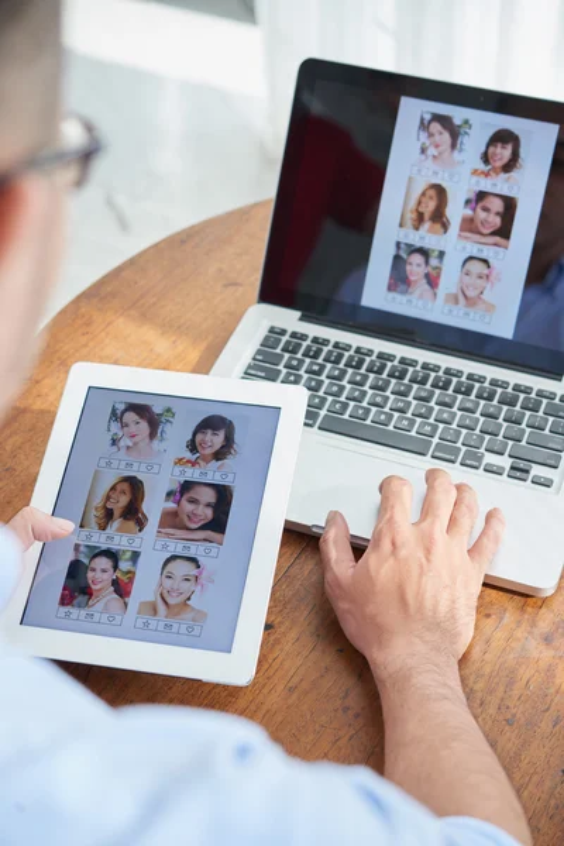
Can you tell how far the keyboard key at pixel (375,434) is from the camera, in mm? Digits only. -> 1133
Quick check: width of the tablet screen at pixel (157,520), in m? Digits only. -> 0.140
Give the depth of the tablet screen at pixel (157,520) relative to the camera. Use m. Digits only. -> 1.027
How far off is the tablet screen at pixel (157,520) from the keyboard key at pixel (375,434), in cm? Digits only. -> 20.0
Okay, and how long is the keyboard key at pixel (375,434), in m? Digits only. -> 0.086
